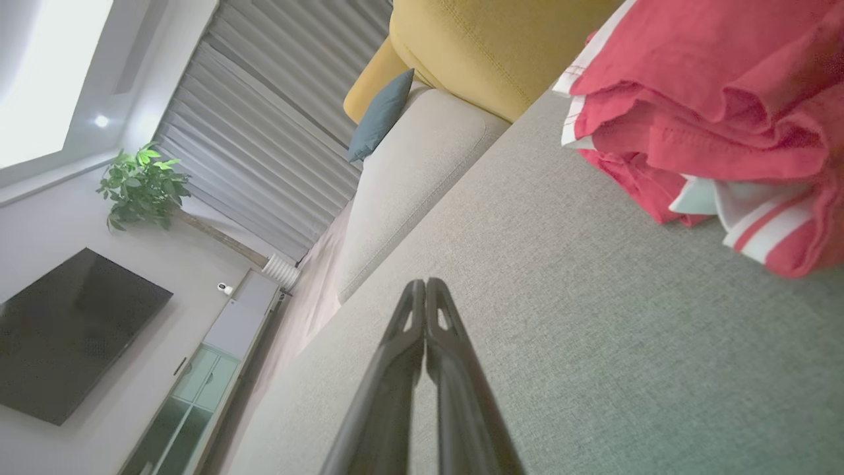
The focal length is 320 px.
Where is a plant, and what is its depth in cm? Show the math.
Pixel: (142, 187)
Edge pixels: (118, 229), (163, 159)
Size in the image = sqrt((163 - 118)^2 + (229 - 159)^2) = 83 px
Real size: about 76.6 cm
Distance = focal length * real size / size in the image = 320 * 76.6 / 83 = 295.3 cm
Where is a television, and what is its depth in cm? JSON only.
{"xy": [72, 330], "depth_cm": 203.0}
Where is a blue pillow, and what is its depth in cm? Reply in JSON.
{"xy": [382, 115], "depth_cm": 165.1}
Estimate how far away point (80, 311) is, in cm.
213.9
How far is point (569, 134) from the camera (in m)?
0.200
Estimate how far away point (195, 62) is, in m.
3.167
